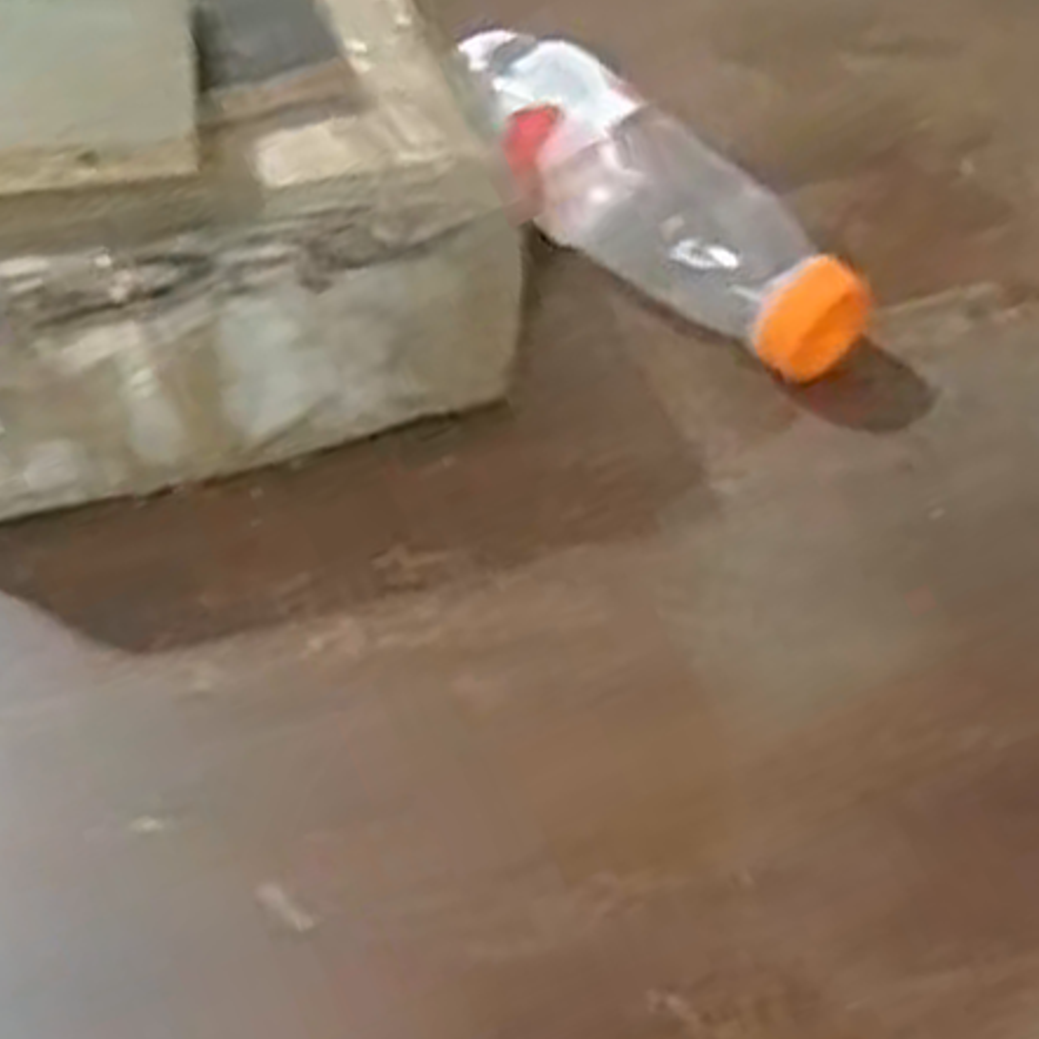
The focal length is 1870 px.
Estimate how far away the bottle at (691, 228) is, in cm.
68.3
